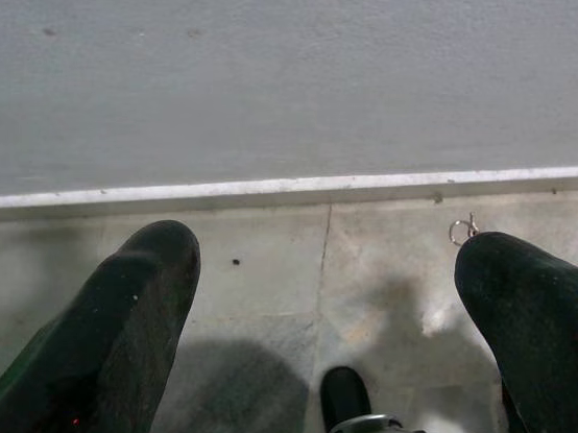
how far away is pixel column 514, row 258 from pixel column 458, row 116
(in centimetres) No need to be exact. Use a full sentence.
A straight line from pixel column 458, row 116 to pixel column 514, row 258 would be 37 cm long.
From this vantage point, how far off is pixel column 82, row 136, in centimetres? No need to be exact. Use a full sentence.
Relative to the camera, pixel column 82, row 136 sits at a depth of 42 cm.
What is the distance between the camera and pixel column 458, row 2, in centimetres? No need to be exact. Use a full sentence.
The z-distance from the camera to pixel column 458, row 2 is 25 cm.
